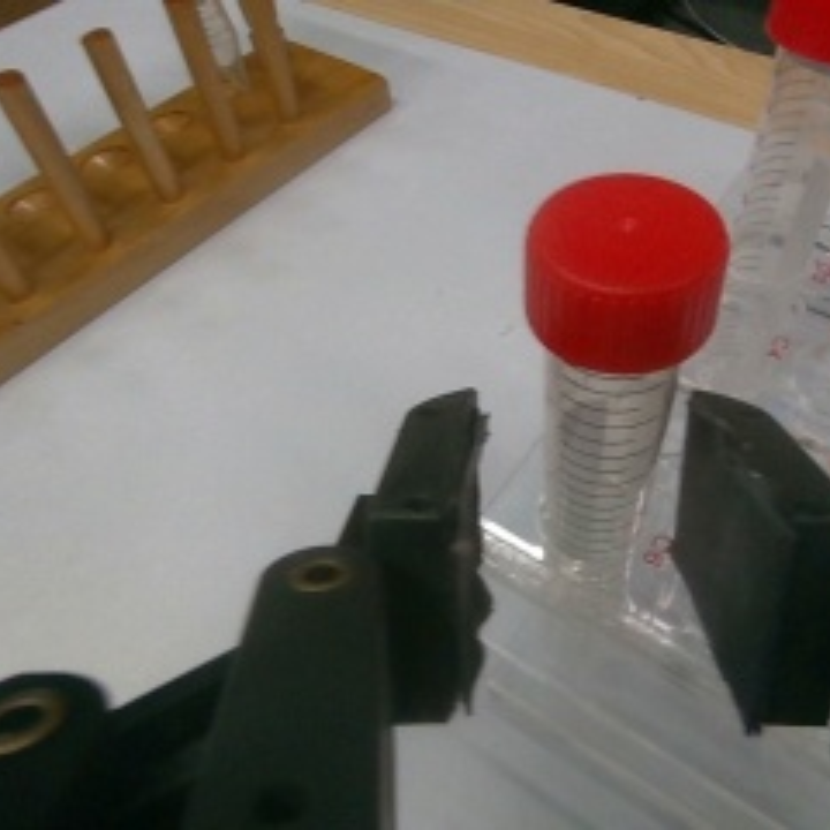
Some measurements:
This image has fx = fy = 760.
If the camera pans right, does the red cap seen at (627,233) leave the frame earlier or later than whatever is at the centre right now?
later

If the robot turned its wrist camera as little as possible so that the red cap seen at (627,233) just slipped out of view, would it turn left or right?
left

